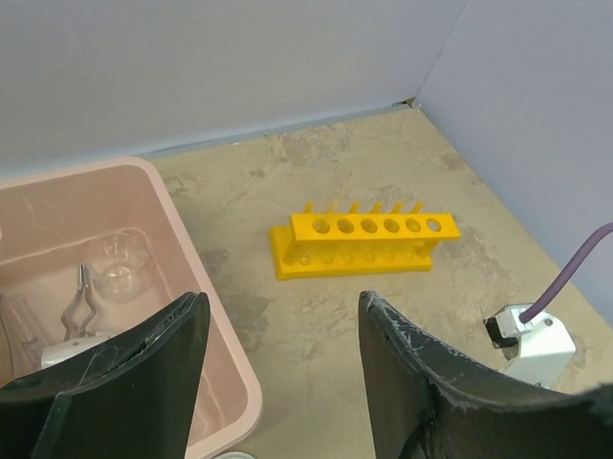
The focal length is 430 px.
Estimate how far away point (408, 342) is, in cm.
9.6
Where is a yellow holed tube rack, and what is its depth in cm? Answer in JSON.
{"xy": [331, 243], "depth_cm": 51.5}
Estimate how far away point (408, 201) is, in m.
0.71
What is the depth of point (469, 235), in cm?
70.1
